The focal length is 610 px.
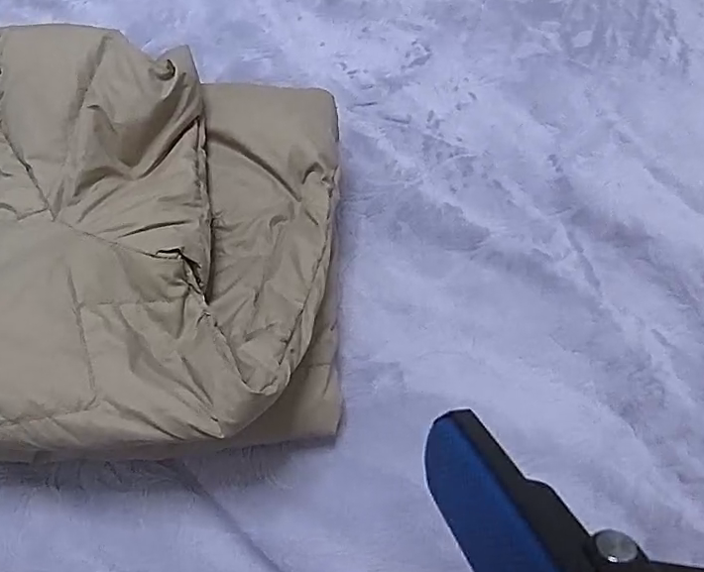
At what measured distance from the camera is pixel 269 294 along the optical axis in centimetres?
31.7

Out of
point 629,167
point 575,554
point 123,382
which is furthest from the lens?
point 629,167

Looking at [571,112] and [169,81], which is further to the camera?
[571,112]

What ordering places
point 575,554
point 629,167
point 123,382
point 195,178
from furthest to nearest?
point 629,167
point 195,178
point 123,382
point 575,554

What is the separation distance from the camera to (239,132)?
373 mm

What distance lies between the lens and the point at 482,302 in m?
0.42

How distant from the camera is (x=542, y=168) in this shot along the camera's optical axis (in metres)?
0.48

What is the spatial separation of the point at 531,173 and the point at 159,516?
1.207ft

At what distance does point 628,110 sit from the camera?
0.51 m

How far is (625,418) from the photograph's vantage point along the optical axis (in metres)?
0.39

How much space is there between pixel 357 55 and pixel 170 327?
324 mm

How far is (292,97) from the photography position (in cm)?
39.0

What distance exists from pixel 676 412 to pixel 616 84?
29.7 cm

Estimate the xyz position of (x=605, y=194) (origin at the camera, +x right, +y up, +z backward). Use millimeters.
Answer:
(210, 67, -465)

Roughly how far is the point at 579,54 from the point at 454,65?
13.7cm

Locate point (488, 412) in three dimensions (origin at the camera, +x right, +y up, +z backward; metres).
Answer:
(0.091, -0.080, -0.385)

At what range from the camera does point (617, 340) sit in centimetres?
41.0

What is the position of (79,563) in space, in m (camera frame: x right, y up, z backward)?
(-0.153, -0.173, -0.318)

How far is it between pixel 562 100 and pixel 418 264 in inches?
8.62

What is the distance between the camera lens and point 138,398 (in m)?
0.26

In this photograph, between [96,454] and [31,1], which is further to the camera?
[31,1]

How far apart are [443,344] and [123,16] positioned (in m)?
0.43

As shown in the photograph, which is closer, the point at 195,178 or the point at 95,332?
the point at 95,332
